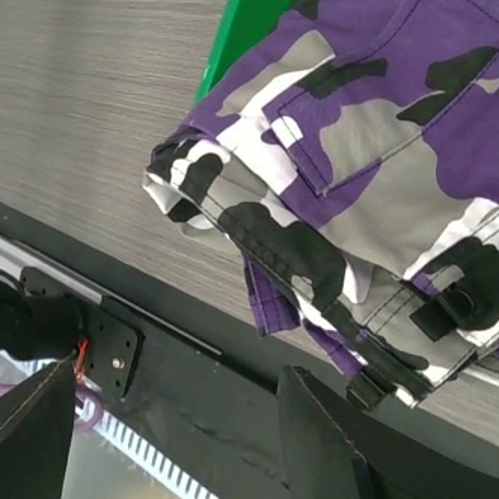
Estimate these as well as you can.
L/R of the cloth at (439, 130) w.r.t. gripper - right
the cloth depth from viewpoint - 29.2 cm
